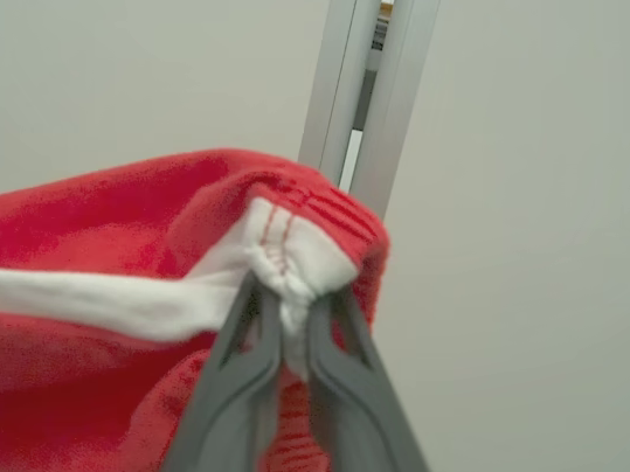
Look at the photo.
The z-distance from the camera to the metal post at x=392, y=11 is 436 millimetres.
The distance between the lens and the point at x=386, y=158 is 453 millimetres.
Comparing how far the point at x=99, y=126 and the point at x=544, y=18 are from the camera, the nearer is the point at x=544, y=18.
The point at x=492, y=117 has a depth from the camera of 430 millimetres.
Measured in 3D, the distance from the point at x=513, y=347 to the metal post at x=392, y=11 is 277 millimetres.
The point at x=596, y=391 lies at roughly 441 millimetres from the camera.
